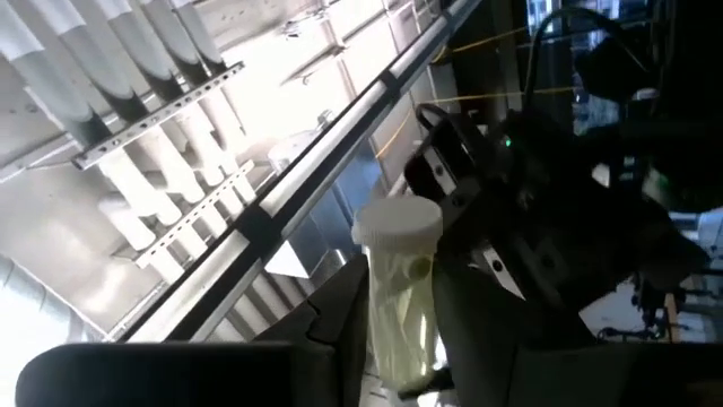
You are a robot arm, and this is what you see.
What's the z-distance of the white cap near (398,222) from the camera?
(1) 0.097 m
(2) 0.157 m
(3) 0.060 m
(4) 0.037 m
1
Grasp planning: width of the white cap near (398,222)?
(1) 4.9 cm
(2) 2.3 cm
2
